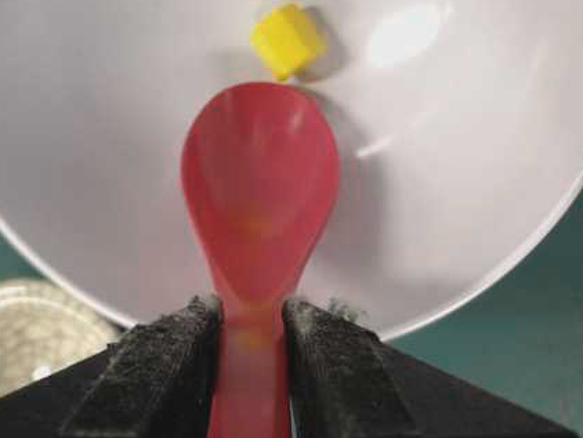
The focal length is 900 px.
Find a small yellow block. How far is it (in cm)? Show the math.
Position in the image: (286, 39)
Edges: (268, 13), (303, 65)
Size in pixels = √((303 - 268)² + (65 - 13)²) = 63 px
True size ≈ 1.4 cm
Depth = focal length × true size / size in pixels = 900 × 1.4 / 63 = 20.0 cm
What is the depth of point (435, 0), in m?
0.219
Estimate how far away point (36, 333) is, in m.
0.272
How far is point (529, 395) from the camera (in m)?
0.269
